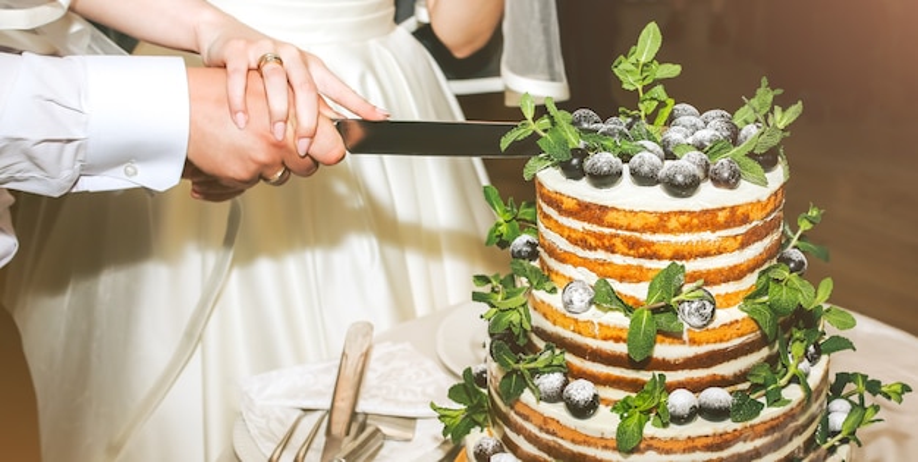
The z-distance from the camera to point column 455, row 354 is 1.17 metres.
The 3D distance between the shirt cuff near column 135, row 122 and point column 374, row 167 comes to 0.36 metres.
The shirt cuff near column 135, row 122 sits 1.19 metres from the camera.
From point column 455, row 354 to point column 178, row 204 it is 0.41 metres.
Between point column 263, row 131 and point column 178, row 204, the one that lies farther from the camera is point column 178, row 204.
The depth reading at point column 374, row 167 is 1.51 metres.
